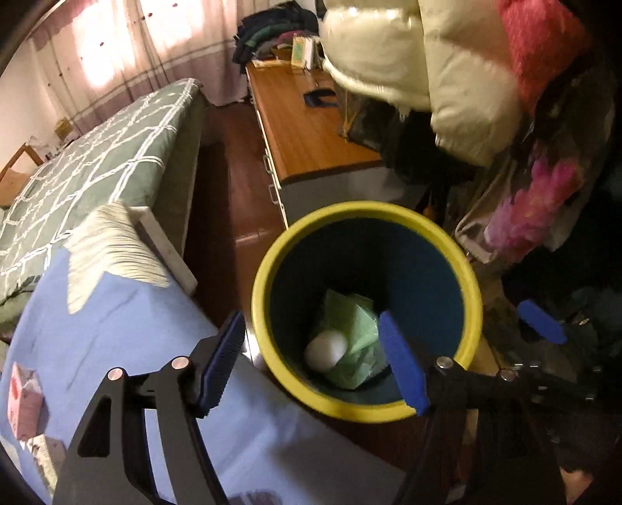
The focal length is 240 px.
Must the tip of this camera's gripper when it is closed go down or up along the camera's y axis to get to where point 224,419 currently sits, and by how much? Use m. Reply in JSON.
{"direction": "down", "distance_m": 0.074}

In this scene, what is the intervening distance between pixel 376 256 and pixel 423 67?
25.5 centimetres

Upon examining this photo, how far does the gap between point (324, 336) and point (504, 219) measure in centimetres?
27.7

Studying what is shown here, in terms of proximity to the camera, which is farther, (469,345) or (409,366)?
(469,345)

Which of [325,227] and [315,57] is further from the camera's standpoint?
[315,57]

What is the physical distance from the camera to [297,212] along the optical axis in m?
0.596

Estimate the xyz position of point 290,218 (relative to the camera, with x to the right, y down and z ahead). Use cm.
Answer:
(-4.9, -9.6, 61.2)

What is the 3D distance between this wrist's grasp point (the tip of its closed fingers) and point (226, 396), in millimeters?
82

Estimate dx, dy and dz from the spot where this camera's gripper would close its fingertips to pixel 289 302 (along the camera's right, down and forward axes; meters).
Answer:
(-0.023, 0.023, 0.161)

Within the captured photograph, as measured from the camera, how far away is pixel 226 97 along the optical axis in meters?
2.107

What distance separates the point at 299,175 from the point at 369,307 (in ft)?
1.065

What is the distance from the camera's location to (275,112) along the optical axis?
2.383 ft

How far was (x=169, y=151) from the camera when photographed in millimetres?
790

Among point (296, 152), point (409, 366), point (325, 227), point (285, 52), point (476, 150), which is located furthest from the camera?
point (285, 52)

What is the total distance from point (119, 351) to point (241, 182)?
5.067 feet

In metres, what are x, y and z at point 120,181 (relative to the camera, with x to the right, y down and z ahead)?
(-0.628, -0.248, 0.584)

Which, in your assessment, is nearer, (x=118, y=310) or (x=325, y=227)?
(x=118, y=310)

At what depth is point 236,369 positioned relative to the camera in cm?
15.4

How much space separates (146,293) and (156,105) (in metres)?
1.553

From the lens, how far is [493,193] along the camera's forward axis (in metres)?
0.230

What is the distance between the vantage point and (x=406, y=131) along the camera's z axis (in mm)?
297

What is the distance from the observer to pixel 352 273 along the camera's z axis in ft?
1.185

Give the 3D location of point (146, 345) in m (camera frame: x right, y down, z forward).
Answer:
(-0.130, 0.072, 0.149)

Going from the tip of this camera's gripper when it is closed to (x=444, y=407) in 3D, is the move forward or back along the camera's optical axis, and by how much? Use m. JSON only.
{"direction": "back", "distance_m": 0.080}

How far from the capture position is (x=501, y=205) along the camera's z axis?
20.9cm

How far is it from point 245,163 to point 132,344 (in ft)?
5.630

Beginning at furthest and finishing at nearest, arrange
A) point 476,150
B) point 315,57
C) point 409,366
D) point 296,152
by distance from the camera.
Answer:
1. point 315,57
2. point 296,152
3. point 476,150
4. point 409,366
